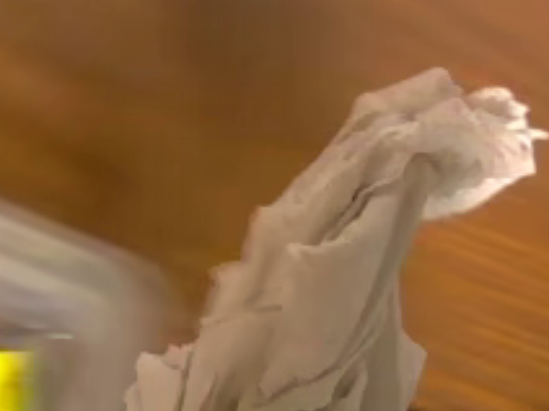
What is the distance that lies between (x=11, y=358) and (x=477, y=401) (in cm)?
17.6

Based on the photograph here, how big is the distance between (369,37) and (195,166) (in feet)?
0.313

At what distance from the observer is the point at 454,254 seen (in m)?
0.341

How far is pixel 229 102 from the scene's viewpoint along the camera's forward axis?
1.096 feet

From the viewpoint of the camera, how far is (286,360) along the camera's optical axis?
10.4 centimetres

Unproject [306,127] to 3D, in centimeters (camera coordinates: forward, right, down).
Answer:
(34.0, 1.3, -3.0)

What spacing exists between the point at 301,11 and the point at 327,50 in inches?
0.75

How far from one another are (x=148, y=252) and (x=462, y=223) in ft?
0.422

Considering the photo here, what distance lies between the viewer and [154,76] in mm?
329

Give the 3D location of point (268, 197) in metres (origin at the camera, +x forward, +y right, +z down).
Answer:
(0.327, -0.002, -0.002)

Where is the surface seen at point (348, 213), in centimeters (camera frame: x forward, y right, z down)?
(11.6, 1.0, 0.1)

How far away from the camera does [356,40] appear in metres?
0.357

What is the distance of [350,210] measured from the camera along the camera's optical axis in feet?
0.382

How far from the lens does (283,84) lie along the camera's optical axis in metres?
0.342

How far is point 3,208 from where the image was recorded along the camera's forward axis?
30.1 centimetres

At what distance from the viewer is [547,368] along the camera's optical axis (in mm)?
337

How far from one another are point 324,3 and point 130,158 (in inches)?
4.21
